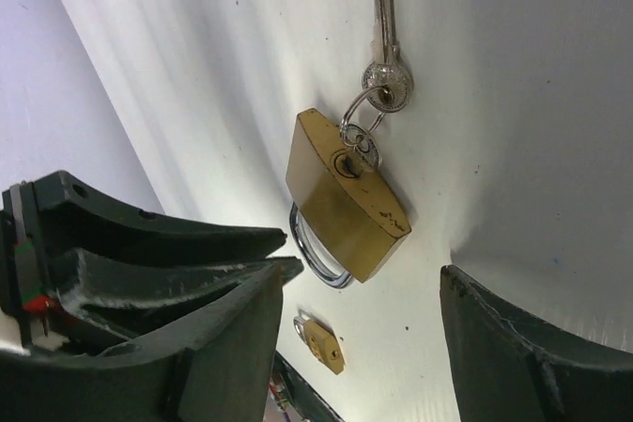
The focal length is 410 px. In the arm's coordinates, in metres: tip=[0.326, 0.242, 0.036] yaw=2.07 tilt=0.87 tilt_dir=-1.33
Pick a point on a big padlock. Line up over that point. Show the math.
Big padlock: at (342, 195)
Spot straight below the gripper: (397, 249)
Error right in the image ≈ -0.024 m
Error up in the image ≈ 0.017 m
Image right, in the arm's axes = (cos(yaw), sin(yaw)) = (cos(2.07), sin(2.07)) = (-0.479, 0.878)
Image up, in the arm's axes = (-sin(yaw), cos(yaw)) = (-0.878, -0.479)
Move = error right × image right + error up × image up = -0.024 × (-0.479, 0.878) + 0.017 × (-0.878, -0.479) = (-0.003, -0.029) m
New position = tip + move = (0.326, 0.242) + (-0.003, -0.029) = (0.323, 0.213) m
Length of the move = √((-0.003)² + (-0.029)²) = 0.029 m
Lined up before moving (within 0.02 m)? 0.029 ≥ 0.02, so no
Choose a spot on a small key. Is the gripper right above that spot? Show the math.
Small key: at (387, 72)
Spot straight below the gripper: (397, 249)
Error right in the image ≈ -0.017 m
Error up in the image ≈ 0.063 m
Image right, in the arm's axes = (cos(yaw), sin(yaw)) = (cos(2.07), sin(2.07)) = (-0.479, 0.878)
Image up, in the arm's axes = (-sin(yaw), cos(yaw)) = (-0.878, -0.479)
Move = error right × image right + error up × image up = -0.017 × (-0.479, 0.878) + 0.063 × (-0.878, -0.479) = (-0.047, -0.045) m
New position = tip + move = (0.326, 0.242) + (-0.047, -0.045) = (0.279, 0.197) m
Length of the move = √((-0.047)² + (-0.045)²) = 0.065 m
Lined up (within 0.02 m)? 0.065 ≥ 0.02, so no
